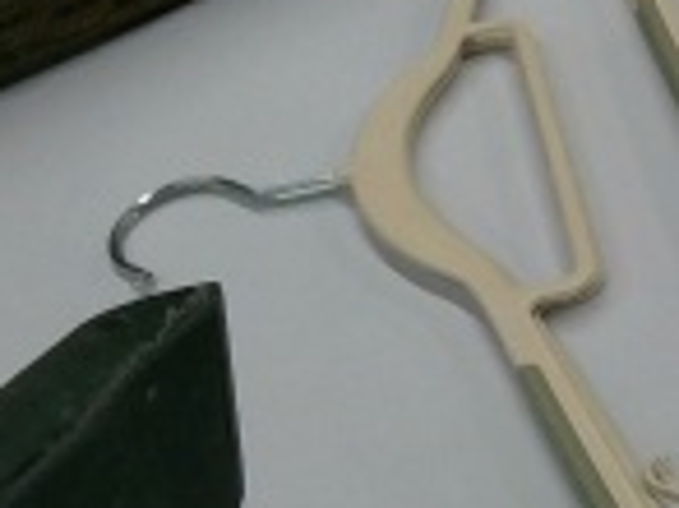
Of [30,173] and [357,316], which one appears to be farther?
[30,173]

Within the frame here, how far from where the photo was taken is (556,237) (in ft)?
1.019

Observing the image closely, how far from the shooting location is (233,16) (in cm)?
46.9

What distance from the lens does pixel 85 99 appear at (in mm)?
439

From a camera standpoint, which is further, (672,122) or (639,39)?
(639,39)

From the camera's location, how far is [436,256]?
0.309 metres

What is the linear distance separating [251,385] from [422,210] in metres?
0.078

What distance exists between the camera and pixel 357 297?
0.311 metres

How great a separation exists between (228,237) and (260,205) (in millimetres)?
17

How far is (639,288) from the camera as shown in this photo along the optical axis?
0.931 ft

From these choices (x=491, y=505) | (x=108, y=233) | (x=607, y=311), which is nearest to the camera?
(x=491, y=505)

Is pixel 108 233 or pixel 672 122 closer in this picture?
pixel 672 122

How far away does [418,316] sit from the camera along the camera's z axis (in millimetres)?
298

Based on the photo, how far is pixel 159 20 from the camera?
1.576 ft

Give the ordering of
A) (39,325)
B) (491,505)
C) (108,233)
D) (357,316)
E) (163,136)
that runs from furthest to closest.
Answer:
(163,136) → (108,233) → (39,325) → (357,316) → (491,505)

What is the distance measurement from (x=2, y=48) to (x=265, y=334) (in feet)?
0.677

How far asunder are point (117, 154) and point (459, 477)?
0.207 m

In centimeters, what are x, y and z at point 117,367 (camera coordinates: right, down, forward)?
(-1.6, 0.9, 8.3)

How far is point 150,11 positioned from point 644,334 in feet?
0.962

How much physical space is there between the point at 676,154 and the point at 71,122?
0.238 meters

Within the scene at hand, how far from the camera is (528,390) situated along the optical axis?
26.3cm

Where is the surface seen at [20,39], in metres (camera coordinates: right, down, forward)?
(-0.124, -0.087, 0.449)

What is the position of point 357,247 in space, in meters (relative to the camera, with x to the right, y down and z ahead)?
(0.007, -0.002, 0.330)
